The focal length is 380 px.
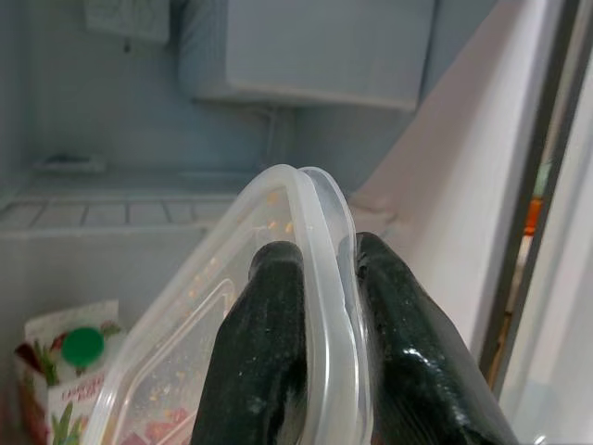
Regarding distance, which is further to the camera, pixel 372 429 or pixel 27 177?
pixel 27 177

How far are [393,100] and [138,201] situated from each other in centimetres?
24.6

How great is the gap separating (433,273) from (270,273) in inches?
11.69

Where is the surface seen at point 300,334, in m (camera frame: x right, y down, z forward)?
(0.001, 0.019, 0.063)

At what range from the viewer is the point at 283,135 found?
21.98 inches

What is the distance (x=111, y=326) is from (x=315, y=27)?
27.8cm

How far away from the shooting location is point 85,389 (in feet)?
0.930

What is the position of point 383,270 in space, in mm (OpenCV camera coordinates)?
(17, 10, 75)

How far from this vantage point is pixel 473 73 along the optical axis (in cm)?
29.0

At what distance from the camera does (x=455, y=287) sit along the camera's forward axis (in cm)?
31.8

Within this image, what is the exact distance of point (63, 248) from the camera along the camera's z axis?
10.46 inches

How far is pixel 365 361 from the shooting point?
6.9 centimetres

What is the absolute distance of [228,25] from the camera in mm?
248

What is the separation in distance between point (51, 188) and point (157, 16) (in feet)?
0.725

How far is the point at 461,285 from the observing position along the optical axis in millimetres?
313

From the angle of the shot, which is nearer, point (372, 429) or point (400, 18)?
point (372, 429)

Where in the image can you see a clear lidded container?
(324,334)

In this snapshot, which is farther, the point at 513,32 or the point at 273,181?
the point at 513,32
